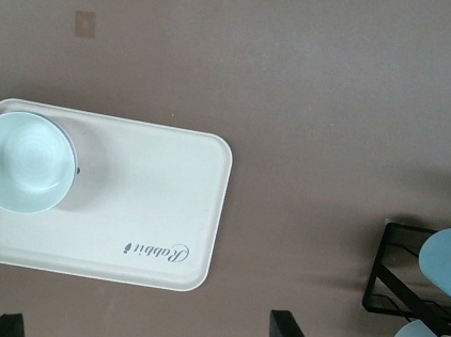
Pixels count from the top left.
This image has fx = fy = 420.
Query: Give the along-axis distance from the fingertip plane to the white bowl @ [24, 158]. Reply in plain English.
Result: Depth-wise, along the approach, the white bowl lies in front of the fingers by 35.1 cm.
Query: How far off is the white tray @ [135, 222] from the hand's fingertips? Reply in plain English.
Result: Distance from the fingertips to the white tray: 38.7 cm.
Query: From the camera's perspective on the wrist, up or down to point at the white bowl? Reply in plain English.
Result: For pointing at the white bowl, the required shift in the wrist image is up.
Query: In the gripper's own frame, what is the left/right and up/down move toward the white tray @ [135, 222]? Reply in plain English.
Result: Aligning the claw with the white tray @ [135, 222] in the tool frame takes 4.4 cm to the left and 4.9 cm down.
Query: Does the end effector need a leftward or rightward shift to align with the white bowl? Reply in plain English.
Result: Compared with the jaws, the white bowl is off to the left.
